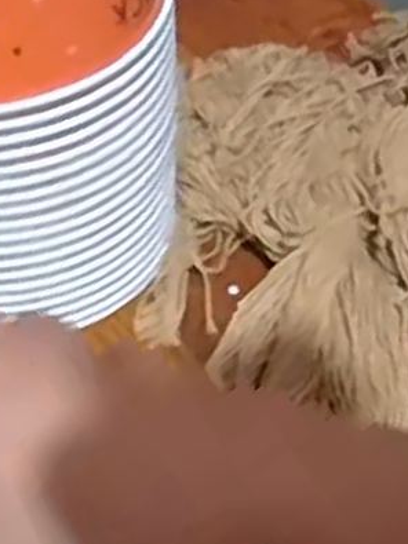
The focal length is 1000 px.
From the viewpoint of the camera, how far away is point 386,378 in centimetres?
43.7

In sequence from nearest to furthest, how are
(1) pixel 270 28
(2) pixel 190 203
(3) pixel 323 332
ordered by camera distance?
(3) pixel 323 332, (2) pixel 190 203, (1) pixel 270 28

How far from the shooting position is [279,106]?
1.768 ft

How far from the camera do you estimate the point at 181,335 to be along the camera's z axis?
0.491 meters

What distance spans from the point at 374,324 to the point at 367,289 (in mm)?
17

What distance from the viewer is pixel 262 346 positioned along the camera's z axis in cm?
45.9

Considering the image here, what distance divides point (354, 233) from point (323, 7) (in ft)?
0.856

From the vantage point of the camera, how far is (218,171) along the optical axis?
0.531 meters

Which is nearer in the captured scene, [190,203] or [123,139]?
[123,139]

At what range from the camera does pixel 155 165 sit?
484 millimetres

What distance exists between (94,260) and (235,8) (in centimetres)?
27.3

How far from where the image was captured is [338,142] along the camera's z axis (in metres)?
0.518

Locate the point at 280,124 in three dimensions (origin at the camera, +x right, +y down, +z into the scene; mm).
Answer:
(40, -77, 521)

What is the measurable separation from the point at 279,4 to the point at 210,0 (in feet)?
0.161

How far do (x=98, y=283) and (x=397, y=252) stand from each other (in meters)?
0.147

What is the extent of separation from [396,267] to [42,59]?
7.45 inches

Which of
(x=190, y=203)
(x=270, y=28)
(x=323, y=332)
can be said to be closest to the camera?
(x=323, y=332)

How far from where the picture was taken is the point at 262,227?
1.618 feet

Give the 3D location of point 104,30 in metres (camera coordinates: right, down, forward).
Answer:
(-0.040, -0.096, 0.392)

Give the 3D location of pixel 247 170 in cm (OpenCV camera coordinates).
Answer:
(2.2, -5.2, 51.2)

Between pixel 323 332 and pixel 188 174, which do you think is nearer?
pixel 323 332

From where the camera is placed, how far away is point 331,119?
0.521 metres

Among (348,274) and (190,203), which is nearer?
(348,274)
